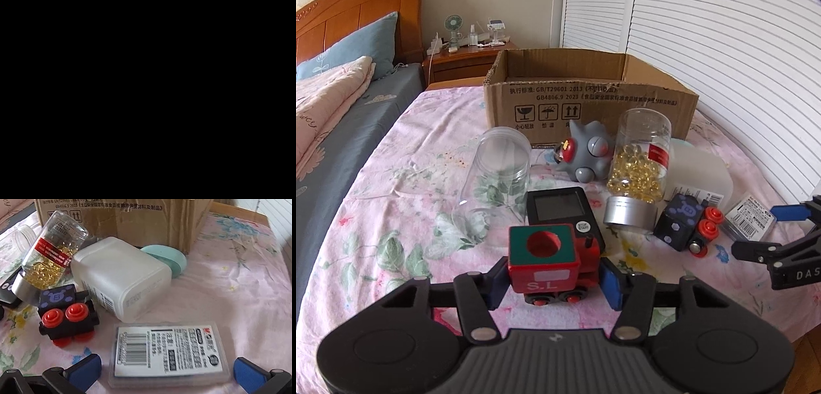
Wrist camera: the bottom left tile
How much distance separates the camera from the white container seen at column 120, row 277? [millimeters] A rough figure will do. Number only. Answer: 163
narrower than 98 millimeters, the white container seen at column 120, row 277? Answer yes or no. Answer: yes
